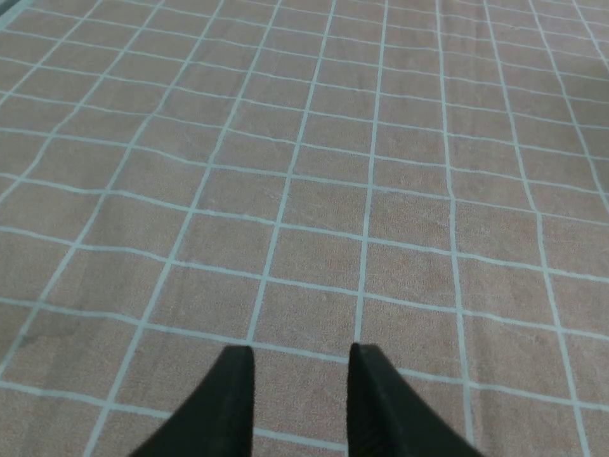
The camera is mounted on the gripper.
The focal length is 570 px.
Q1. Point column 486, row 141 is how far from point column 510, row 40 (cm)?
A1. Close to 17.0 centimeters.

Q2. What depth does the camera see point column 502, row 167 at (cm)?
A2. 37.3 centimeters.

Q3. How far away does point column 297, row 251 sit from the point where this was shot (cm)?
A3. It's about 29.7 centimeters away.

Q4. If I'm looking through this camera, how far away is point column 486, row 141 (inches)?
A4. I'd say 15.5 inches.

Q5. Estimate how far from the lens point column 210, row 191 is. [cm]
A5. 32.1 centimeters.

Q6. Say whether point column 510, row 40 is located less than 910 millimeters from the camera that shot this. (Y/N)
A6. Y.

